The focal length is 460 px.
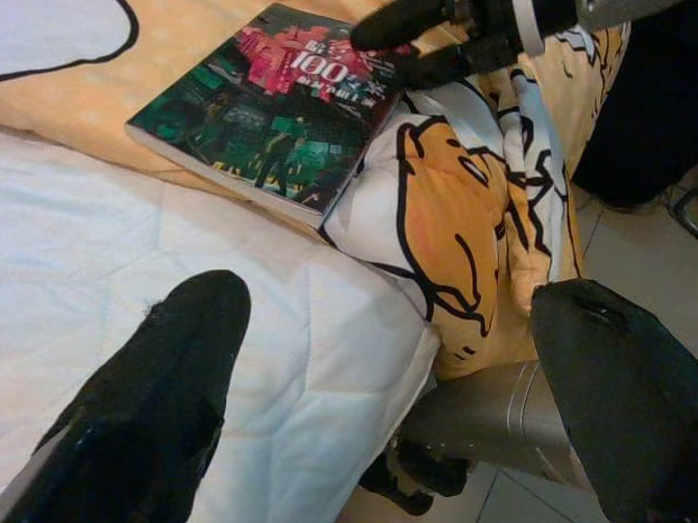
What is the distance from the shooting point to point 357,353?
0.29 m

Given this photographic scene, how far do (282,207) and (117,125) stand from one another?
11.2cm

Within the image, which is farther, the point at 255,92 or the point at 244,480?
the point at 255,92

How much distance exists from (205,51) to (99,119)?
0.09m

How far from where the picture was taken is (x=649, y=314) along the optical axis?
0.08m

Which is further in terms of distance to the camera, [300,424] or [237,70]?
[237,70]

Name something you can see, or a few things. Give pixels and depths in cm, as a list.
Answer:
- book (274, 100): 31.0 cm

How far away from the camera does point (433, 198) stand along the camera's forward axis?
311 mm

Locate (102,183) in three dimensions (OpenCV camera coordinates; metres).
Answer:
(-0.150, -0.047, 0.280)

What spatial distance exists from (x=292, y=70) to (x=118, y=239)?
16.8 centimetres

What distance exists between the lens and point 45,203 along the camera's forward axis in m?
0.27

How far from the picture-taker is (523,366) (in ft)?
1.34

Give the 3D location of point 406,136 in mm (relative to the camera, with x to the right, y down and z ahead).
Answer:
(40, -87, 320)

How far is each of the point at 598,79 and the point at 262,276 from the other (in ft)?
1.77

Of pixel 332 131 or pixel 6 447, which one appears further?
pixel 332 131

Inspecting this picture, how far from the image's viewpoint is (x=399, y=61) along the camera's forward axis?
0.35 m

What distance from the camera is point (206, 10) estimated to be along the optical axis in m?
0.34

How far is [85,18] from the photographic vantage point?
1.012 ft
